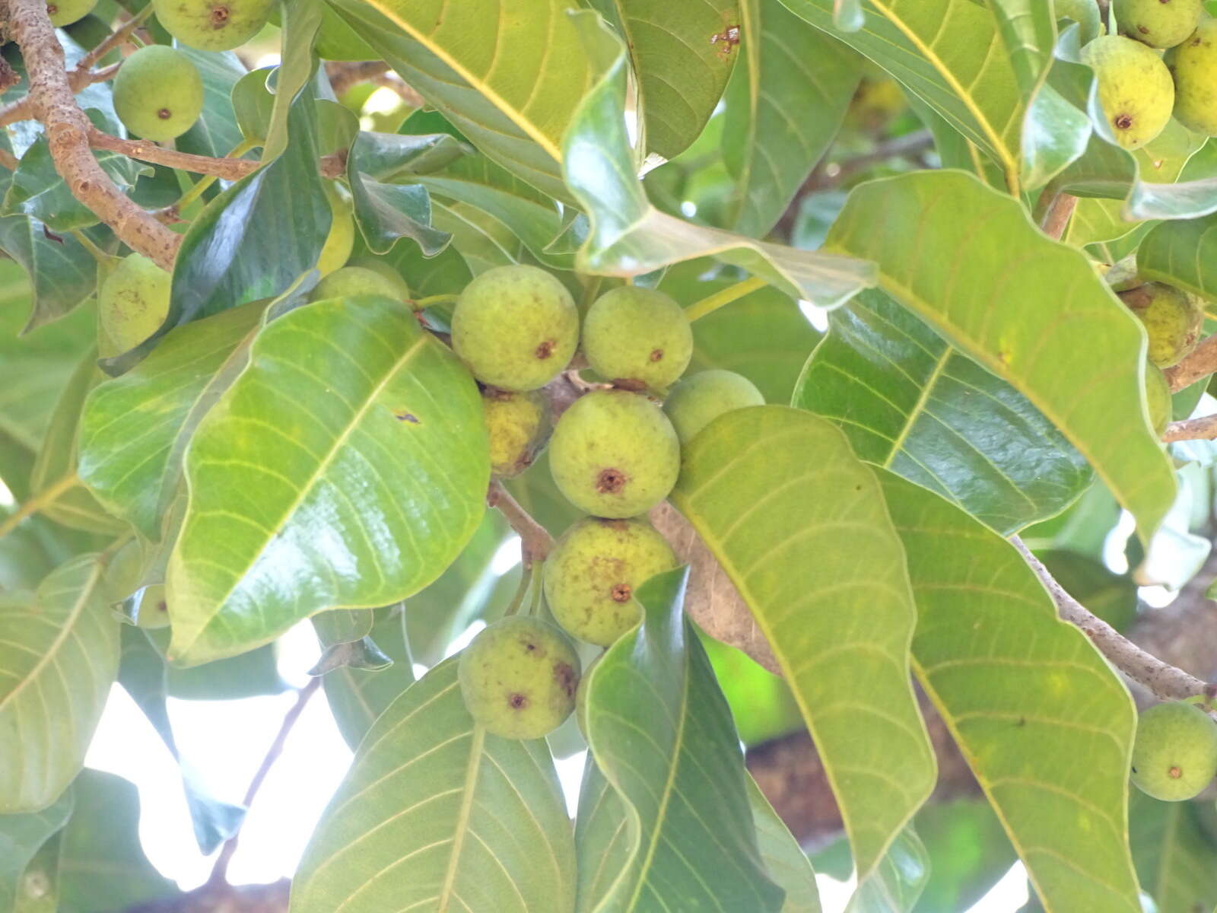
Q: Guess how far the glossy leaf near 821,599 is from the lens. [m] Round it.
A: It's 0.41 metres away.
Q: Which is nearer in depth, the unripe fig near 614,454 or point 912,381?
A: It's the unripe fig near 614,454.
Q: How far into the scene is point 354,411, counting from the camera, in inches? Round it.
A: 16 inches from the camera.
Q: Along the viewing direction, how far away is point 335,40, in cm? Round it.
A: Looks like 54 centimetres.
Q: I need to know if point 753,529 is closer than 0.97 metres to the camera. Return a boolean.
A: True
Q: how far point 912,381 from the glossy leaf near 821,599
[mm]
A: My estimate is 100 millimetres.
